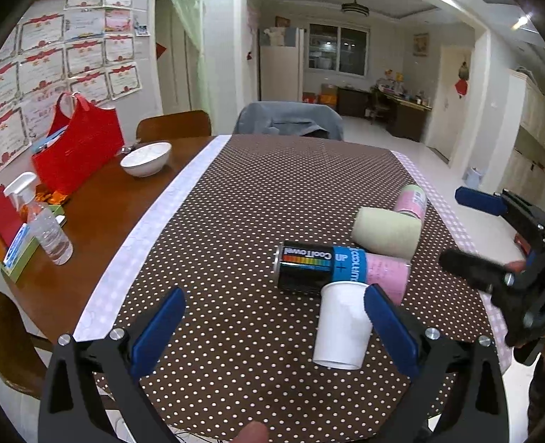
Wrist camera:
the spot at pixel (x=163, y=69) camera depth (millimetres): 1717
the worktop at (x=94, y=244) depth from viewpoint (millimetres): 354
white paper cup (x, y): (x=342, y=325)
depth of the spot at pixel (x=270, y=48) (millimetres): 2814
